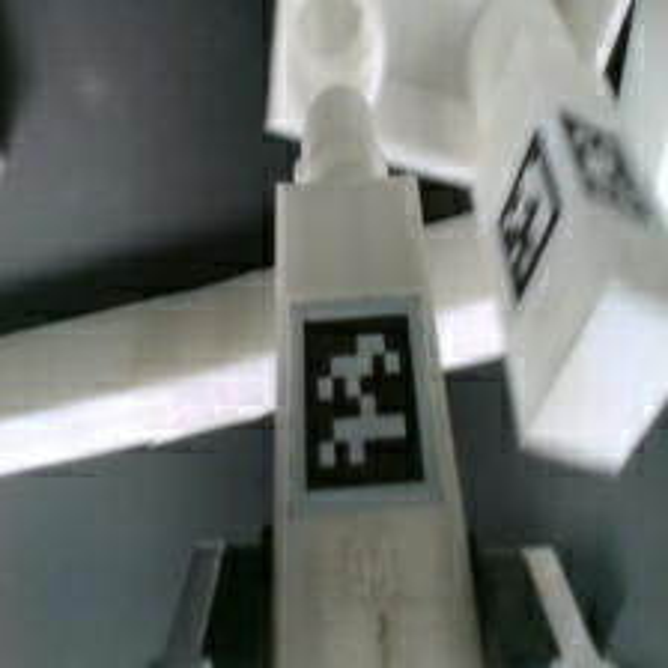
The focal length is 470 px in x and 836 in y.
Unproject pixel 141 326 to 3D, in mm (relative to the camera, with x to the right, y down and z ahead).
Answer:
(-84, -1, 201)

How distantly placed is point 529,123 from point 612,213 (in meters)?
0.031

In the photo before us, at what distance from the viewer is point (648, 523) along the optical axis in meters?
0.315

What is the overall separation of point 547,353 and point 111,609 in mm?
301

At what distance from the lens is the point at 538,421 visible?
4.77 inches

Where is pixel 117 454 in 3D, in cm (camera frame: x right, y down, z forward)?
(-11.7, 3.8, 25.1)

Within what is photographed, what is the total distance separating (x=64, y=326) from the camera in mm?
207

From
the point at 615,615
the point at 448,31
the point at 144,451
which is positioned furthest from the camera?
the point at 615,615

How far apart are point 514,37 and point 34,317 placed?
0.204m

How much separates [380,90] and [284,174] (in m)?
0.042

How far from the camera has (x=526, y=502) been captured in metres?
0.293

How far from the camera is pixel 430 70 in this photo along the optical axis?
171 mm

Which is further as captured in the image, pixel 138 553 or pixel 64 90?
pixel 138 553

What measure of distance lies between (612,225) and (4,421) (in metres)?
0.217

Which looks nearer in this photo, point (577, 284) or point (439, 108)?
point (577, 284)

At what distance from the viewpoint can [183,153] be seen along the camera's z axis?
180 millimetres

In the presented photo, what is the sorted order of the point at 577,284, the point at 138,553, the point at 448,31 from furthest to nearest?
the point at 138,553 > the point at 448,31 > the point at 577,284

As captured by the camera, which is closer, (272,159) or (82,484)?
(272,159)

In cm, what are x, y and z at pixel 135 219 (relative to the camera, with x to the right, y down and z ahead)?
(-8.2, -2.5, 19.0)

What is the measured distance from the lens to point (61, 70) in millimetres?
164

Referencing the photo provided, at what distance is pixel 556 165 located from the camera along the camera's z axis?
0.126 metres

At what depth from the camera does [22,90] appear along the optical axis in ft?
0.544

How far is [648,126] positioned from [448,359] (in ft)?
0.283
